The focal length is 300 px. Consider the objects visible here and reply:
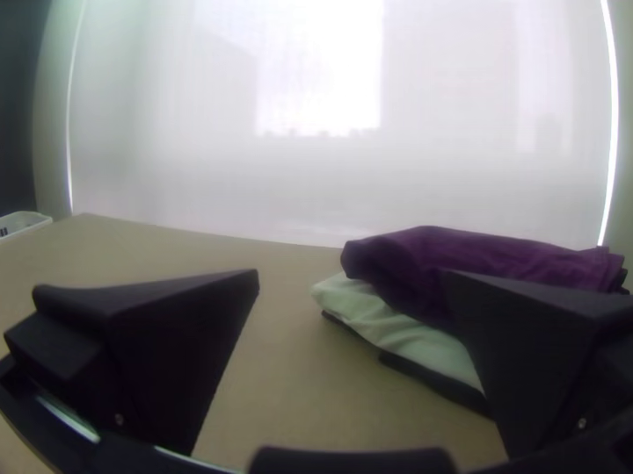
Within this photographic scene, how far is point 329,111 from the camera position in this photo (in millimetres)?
624

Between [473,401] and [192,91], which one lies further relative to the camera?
[192,91]

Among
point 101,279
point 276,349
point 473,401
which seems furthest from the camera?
point 101,279

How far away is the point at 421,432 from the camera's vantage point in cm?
18.9

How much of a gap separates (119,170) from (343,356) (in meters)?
0.941

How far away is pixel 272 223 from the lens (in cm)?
73.6

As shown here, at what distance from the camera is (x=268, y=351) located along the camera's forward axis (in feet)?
0.967

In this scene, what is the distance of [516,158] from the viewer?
546 mm

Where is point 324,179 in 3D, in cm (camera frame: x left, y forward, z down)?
(-1.8, 67.2, -12.9)

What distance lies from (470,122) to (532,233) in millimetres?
308

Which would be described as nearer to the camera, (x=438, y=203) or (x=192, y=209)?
(x=438, y=203)

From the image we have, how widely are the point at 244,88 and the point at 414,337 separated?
65.7 cm

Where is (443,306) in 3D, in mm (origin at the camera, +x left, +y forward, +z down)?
(-107, 239, 63)

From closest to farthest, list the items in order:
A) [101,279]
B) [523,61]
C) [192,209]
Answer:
[101,279] < [523,61] < [192,209]

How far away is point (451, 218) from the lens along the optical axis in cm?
62.5

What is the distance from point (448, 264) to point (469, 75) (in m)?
0.499

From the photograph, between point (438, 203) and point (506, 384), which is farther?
point (438, 203)

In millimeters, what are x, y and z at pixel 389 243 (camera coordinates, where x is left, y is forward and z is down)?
(-70, 286, 7)

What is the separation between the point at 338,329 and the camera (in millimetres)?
333

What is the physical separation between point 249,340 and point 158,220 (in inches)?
27.08

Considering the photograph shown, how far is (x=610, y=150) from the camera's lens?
0.457 metres

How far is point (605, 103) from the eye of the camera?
425 mm

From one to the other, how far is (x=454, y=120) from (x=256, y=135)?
45.7 centimetres
